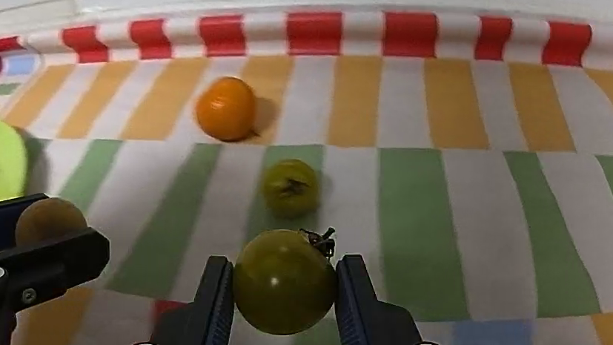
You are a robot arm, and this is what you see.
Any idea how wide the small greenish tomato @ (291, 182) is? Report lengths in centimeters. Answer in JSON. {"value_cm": 2.9}
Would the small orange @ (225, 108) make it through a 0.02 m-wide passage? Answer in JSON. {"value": false}
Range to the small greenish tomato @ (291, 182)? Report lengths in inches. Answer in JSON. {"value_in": 8.9}
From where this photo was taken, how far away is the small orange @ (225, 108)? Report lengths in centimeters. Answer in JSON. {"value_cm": 27.1}
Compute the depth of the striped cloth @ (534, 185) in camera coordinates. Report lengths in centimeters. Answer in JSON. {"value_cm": 23.4}
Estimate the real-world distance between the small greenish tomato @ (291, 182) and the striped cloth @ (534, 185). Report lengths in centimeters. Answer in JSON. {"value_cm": 14.1}
